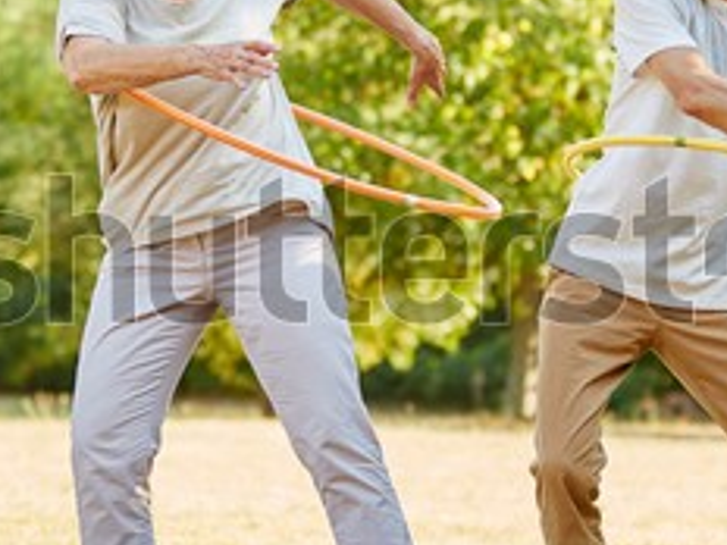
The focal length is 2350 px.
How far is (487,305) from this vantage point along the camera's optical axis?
29489 mm

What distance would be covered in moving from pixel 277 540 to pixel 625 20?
18.2 ft

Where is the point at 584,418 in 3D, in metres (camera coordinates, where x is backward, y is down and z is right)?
(-6.02, 0.37, 0.57)

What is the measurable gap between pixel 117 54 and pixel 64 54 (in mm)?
205

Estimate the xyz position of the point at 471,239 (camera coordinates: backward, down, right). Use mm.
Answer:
(-24647, -345, 1134)

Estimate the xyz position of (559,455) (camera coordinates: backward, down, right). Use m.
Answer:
(-6.02, 0.47, 0.50)

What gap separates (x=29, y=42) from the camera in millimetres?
35252

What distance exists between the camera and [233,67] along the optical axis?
18.2 ft

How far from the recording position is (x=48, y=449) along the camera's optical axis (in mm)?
18992

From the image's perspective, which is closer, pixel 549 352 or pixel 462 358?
pixel 549 352

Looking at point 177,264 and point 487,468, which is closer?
point 177,264

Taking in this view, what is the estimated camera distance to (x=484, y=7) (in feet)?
75.2

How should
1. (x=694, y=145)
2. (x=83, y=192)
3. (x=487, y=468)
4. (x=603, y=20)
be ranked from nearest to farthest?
(x=694, y=145) < (x=487, y=468) < (x=603, y=20) < (x=83, y=192)

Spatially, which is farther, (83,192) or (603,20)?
(83,192)

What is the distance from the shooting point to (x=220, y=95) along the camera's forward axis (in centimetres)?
602

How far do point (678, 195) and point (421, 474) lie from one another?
10574 mm

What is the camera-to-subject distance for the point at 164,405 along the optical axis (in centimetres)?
618

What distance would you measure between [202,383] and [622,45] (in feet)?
109

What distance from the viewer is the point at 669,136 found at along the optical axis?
19.4ft

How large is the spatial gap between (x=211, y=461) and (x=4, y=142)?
1759cm

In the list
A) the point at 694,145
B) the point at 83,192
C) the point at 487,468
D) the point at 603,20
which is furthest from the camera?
the point at 83,192

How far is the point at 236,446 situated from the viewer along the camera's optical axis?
66.0 feet

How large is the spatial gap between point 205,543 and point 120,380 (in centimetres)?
478
